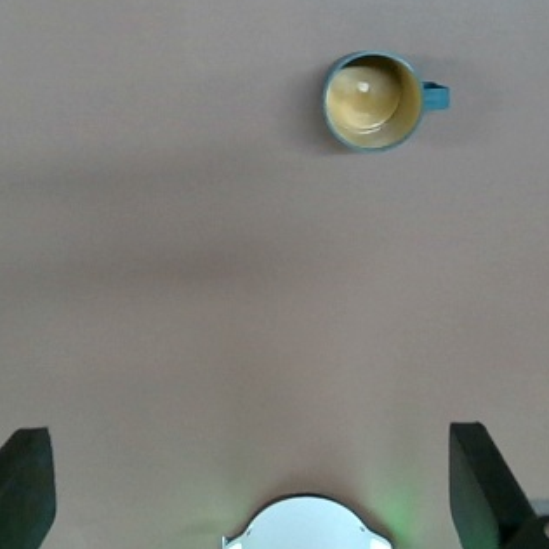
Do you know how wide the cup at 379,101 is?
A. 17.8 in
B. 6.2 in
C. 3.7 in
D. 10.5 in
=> C. 3.7 in
